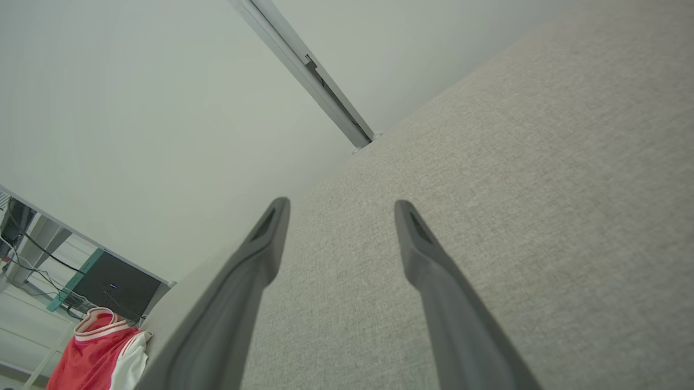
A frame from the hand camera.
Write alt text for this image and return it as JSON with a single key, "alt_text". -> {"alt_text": "Tilted view past two grey gripper fingers over a bare greyish-beige surface, with pale panels behind and a red and white garment at the lower left."}
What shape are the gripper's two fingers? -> They are long and narrow, tapering to rounded tips.
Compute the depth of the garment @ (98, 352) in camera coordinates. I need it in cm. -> 40.8
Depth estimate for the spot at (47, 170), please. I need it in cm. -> 76.2
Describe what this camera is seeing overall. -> Two grey gripper fingers reach out over a wide, plain, greyish-beige surface with a fabric-like texture. The view is tilted, with large pale panels behind the surface and a metal strip running between them. At the lower left there is a red and white garment near a dark flat-sided object and some loose cables.
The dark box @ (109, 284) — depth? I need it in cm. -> 159.3
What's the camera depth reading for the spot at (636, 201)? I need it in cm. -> 13.6
